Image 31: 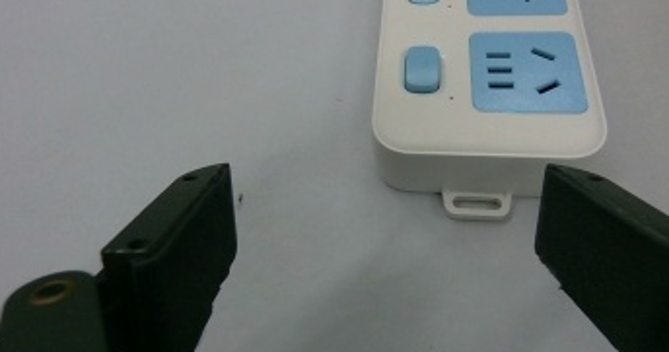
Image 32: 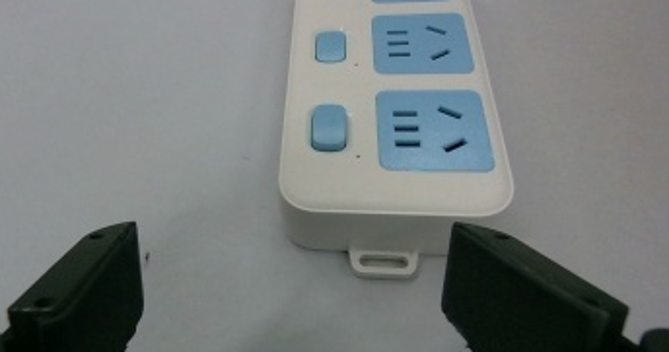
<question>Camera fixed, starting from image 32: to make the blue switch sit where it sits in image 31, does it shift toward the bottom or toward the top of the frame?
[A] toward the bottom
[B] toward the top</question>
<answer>B</answer>
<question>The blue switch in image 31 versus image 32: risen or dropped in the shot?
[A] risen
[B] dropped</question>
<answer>A</answer>
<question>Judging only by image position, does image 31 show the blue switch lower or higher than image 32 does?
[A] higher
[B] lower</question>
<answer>A</answer>
